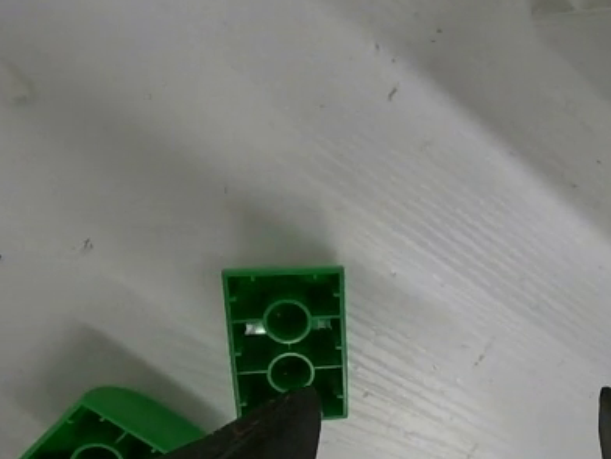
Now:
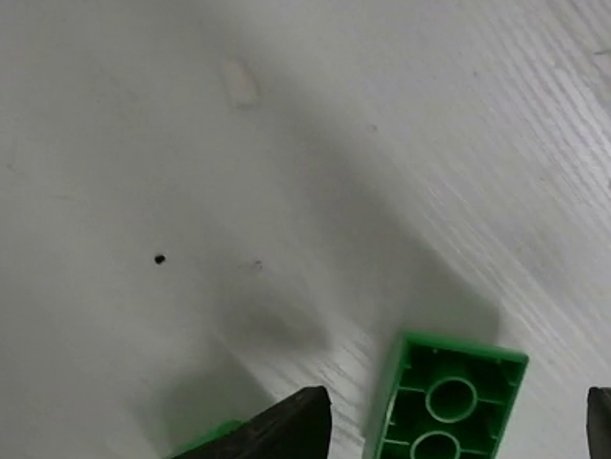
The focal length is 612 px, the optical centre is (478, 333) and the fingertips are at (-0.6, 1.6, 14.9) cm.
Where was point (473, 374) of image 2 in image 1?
[301, 294]
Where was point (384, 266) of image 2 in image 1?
[201, 216]
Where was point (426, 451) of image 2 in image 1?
[281, 374]
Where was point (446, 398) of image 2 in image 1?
[285, 322]
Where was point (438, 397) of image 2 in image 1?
[276, 322]
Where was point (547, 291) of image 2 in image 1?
[365, 209]
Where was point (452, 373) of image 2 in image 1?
[281, 297]
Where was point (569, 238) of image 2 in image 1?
[368, 155]
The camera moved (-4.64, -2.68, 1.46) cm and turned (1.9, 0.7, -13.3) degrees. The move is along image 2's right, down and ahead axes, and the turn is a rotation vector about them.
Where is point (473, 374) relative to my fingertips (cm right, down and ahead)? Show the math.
In image 1: (301, 294)
Lens distortion: small
With the camera's turn undone = (301, 294) rotated by (-1.9, -0.7, 13.3) degrees = (305, 274)
Parallax in x = 305 - 473 = -168 px
Pixels from centre = 305 - 478 = -173 px
Depth = (focal length × move right - pixels from centre × move ahead) / parallax = (612 × (-4.64) - (-173) × 1.46) / (-168) = (-2839.68 - (-252.58)) / (-168) = -2587.1 / (-168) = 15.4 cm
Right of the camera = (x - centre x) × depth / focal length = (473 - 478) × 15.4 / 612 = -0.1 cm
Down from the camera = (y - centre y) × depth / focal length = (374 - 333) × 15.4 / 612 = 1.0 cm
Offset = (right, down, depth) - fingertips = (-0.1, 1.0, 15.4) - (-0.6, 1.6, 14.9) = (0.5, -0.6, 0.5) cm
If I closed now, would that point be between the fingertips? maybe
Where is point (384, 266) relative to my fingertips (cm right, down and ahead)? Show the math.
In image 1: (201, 216)
Lens distortion: small
With the camera's turn undone = (201, 216) rotated by (-1.9, -0.7, 13.3) degrees = (226, 175)
Parallax in x = 226 - 384 = -158 px
Pixels from centre = 226 - 478 = -252 px
Depth = (focal length × move right - pixels from centre × move ahead) / parallax = (612 × (-4.64) - (-252) × 1.46) / (-158) = (-2839.68 - (-367.92)) / (-158) = -2471.76 / (-158) = 15.6 cm
Right of the camera = (x - centre x) × depth / focal length = (384 - 478) × 15.6 / 612 = -2.4 cm
Down from the camera = (y - centre y) × depth / focal length = (266 - 333) × 15.6 / 612 = -1.7 cm
Offset = (right, down, depth) - fingertips = (-2.4, -1.7, 15.6) - (-0.6, 1.6, 14.9) = (-1.8, -3.3, 0.7) cm
If I closed now, would that point be between the fingertips? no
